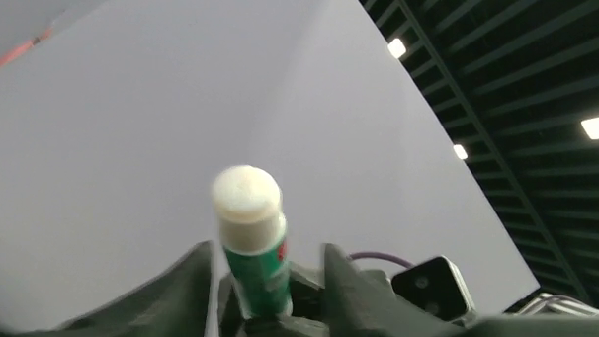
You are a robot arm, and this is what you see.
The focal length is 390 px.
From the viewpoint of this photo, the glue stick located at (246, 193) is 10.0 centimeters away.
